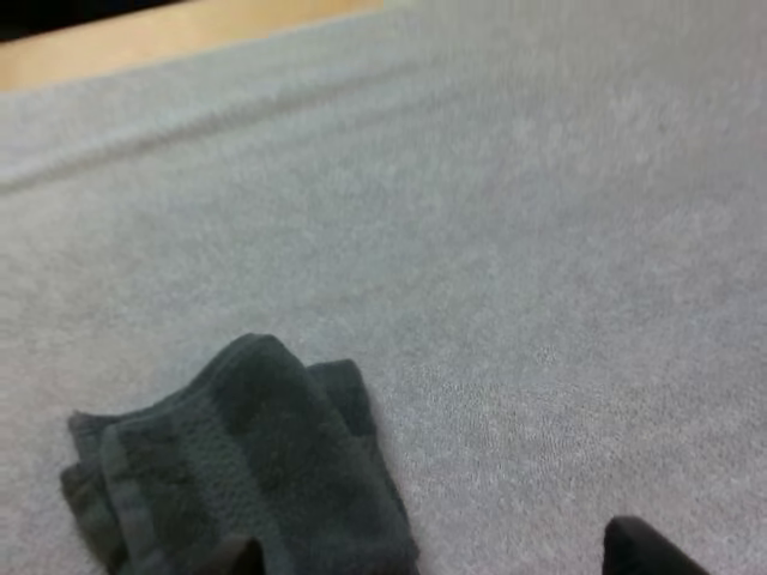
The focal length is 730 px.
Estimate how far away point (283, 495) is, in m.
0.37
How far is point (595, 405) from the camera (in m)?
0.41
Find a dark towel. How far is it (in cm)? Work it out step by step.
Location: (241, 473)
Opposite edges: (78, 454), (381, 454)
Apparent span = 381 - 78 = 303 px
True span ~ 16.3 cm
Distance = focal length * true span / apparent span = 730 * 16.3 / 303 = 39.3 cm
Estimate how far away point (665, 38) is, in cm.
51.1
